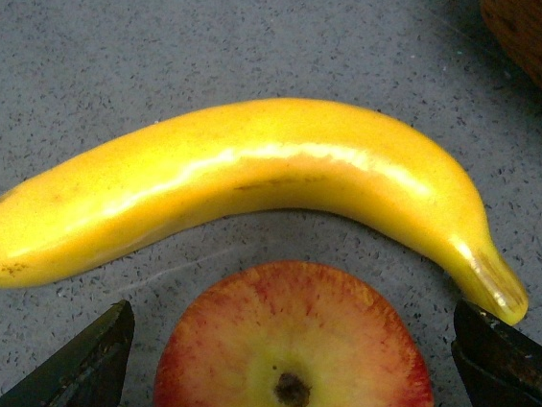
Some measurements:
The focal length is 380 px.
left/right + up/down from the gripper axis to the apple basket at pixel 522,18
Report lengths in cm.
right by 11.0 centimetres / up by 6.5 centimetres
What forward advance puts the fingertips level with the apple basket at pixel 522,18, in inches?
about 4.4 inches
